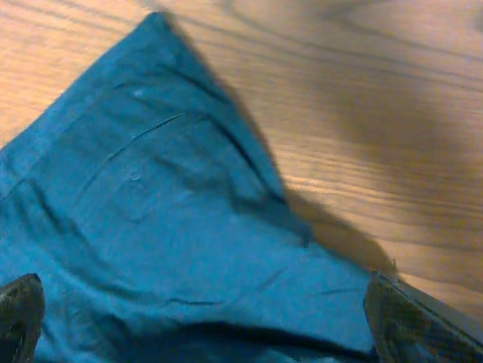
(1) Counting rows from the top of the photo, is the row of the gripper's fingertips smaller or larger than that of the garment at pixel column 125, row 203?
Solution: Larger
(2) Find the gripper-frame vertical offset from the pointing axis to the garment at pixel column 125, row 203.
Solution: 4.8 cm down
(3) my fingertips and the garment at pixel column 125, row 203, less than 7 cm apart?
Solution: No
